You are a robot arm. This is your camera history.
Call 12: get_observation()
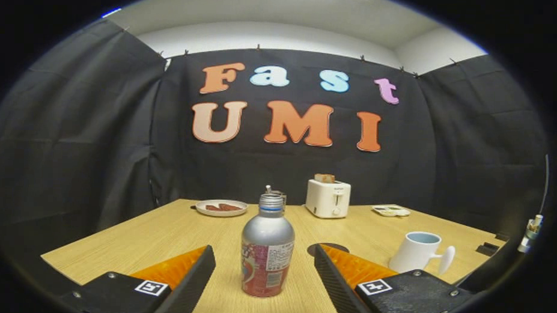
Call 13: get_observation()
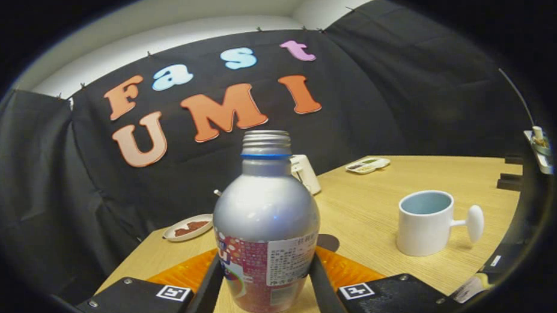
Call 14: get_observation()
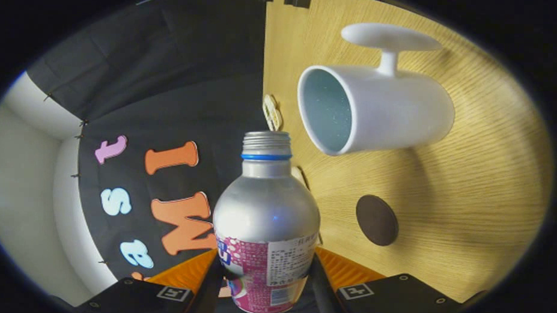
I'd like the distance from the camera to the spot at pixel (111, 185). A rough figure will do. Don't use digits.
Sixty-one centimetres

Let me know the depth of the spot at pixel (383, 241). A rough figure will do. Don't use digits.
Eighteen centimetres

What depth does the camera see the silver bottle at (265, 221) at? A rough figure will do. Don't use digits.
Nine centimetres

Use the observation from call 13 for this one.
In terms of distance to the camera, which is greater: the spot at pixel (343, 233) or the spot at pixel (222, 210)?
The spot at pixel (343, 233)

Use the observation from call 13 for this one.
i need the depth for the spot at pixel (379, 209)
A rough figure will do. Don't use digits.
Thirty-three centimetres

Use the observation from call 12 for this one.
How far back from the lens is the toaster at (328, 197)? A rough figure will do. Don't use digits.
Sixty-four centimetres

